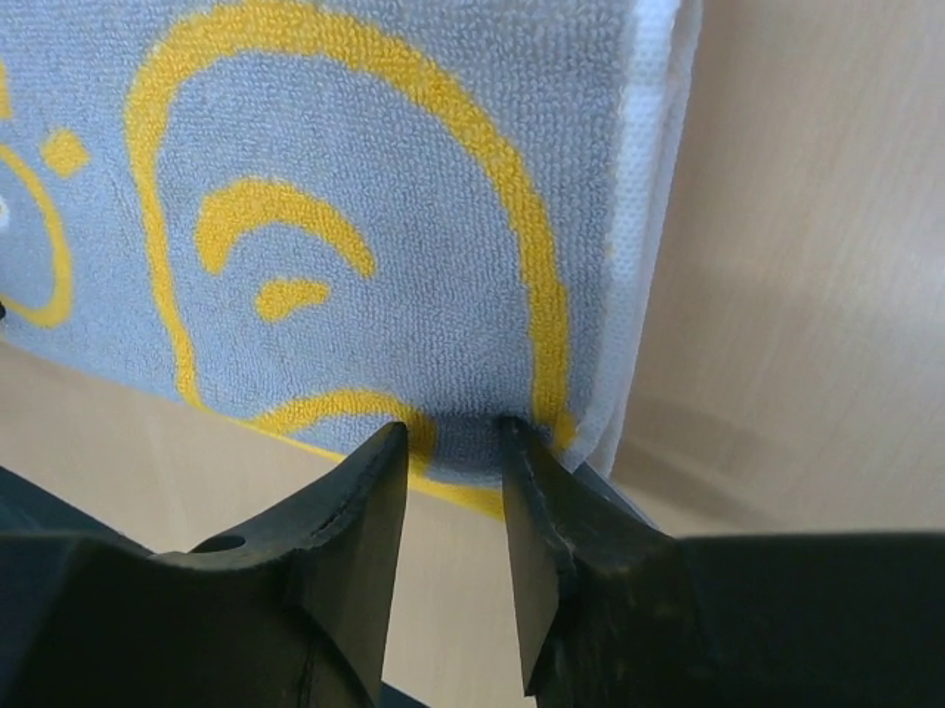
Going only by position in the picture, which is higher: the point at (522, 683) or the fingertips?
The fingertips

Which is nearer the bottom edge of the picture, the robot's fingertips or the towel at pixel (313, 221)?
The robot's fingertips

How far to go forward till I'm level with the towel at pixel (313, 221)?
3.0 cm

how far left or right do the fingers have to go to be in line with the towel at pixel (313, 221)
Left: 3.2 cm

